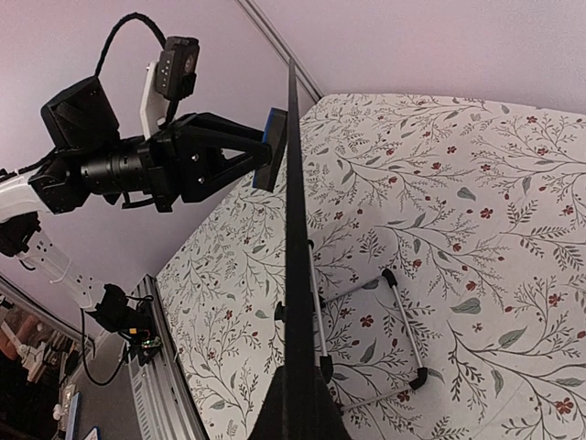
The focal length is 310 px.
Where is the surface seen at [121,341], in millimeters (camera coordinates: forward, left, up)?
(675, 445, -314)

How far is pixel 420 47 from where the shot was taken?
493mm

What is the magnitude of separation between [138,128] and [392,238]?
646 mm

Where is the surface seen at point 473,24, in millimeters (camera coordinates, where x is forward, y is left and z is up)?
(366, -279, 303)

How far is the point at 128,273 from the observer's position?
2.619 feet

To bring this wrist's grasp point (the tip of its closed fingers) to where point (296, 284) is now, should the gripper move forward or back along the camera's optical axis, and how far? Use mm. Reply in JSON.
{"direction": "back", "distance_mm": 24}

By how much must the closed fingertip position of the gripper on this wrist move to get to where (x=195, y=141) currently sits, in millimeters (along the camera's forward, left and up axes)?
(149, 83, 115)

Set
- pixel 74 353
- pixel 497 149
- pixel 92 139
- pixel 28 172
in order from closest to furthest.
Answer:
pixel 92 139
pixel 28 172
pixel 497 149
pixel 74 353

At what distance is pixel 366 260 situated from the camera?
412 millimetres

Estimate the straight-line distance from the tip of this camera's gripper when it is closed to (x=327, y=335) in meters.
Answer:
0.299

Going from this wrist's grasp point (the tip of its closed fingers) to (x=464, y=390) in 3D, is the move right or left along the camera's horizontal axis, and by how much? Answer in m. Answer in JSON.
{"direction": "right", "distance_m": 0.160}

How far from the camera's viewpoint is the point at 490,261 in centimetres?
30.1

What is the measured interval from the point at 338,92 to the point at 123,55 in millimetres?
586

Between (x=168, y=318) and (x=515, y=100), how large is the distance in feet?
2.621

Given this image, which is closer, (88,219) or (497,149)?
(497,149)

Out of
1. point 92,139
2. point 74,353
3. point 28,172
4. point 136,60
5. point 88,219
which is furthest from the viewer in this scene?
point 74,353

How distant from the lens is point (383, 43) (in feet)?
1.820

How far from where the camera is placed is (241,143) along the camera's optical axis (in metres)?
0.250

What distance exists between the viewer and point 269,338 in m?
0.424

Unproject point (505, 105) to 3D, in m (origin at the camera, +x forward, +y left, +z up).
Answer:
(0.418, -0.354, 0.189)

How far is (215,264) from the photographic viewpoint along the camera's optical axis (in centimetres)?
63.4

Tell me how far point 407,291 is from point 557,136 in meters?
0.313

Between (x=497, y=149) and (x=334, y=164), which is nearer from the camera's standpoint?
(x=497, y=149)

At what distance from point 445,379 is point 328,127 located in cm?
60.2

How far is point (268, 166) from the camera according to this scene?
260mm
